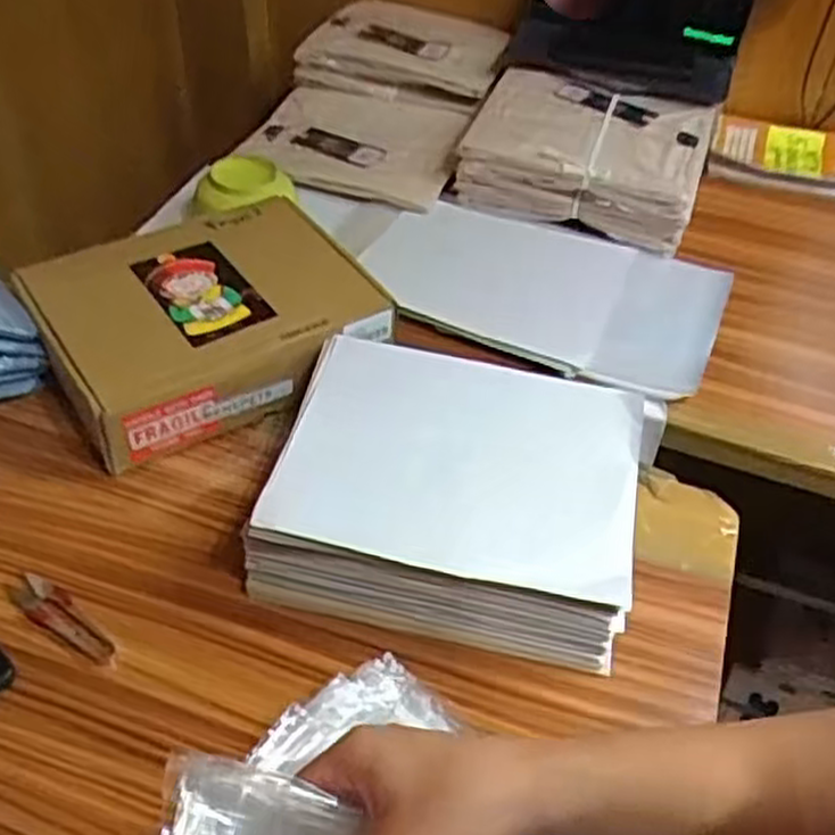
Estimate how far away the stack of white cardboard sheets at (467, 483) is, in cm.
66.2
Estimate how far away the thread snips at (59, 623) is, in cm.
60.1
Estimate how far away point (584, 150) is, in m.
0.971
